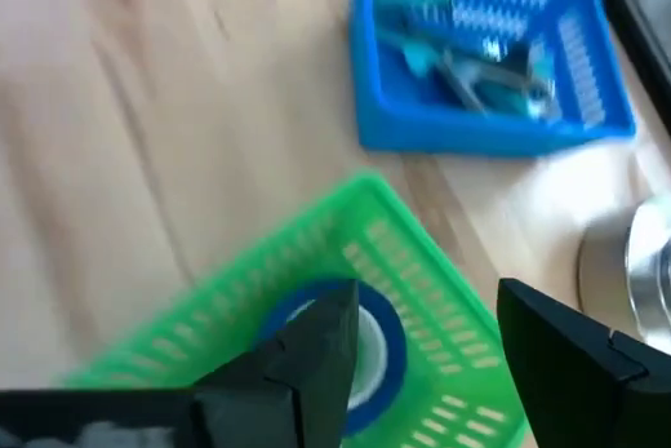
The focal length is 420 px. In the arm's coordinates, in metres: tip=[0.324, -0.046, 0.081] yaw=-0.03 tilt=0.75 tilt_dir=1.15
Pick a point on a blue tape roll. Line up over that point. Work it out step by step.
Blue tape roll: pixel (376, 349)
Going straight down, the gripper lands at: (368, 327)
Error right in the picture ≈ 0.003 m
Error up in the picture ≈ -0.008 m
Picture right, in the arm's axes = (cos(yaw), sin(yaw)) = (cos(-0.03), sin(-0.03)) = (1.000, -0.030)
Picture up, in the arm's axes = (-sin(yaw), cos(yaw)) = (0.030, 1.000)
Move = error right × picture right + error up × picture up = 0.003 × (1.000, -0.030) + (-0.008) × (0.030, 1.000) = (0.003, -0.008) m
Goal = tip + move = (0.324, -0.046) + (0.003, -0.008) = (0.327, -0.054) m
Length of the move = √(0.003² + (-0.008)²) = 0.009 m
Lined up already (within 0.02 m)? 0.009 < 0.02, so yes
